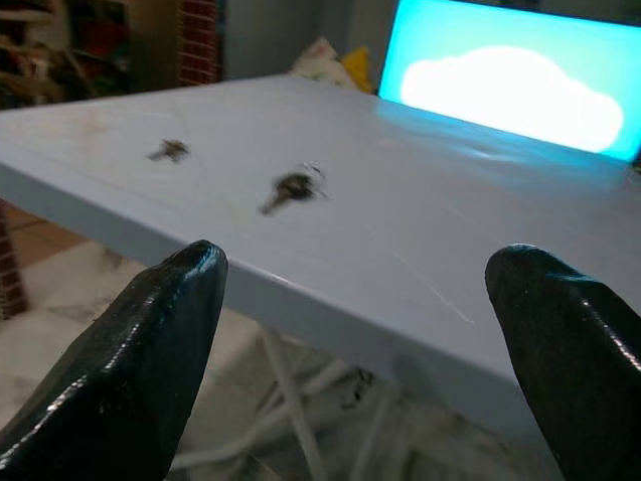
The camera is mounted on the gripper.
Between the black-headed key @ (292, 185) and the small key @ (170, 149), the distance is six inches.
The depth of the small key @ (170, 149) is seventeen inches.
In this image, the depth of the black-headed key @ (292, 185) is roughly fifteen inches.
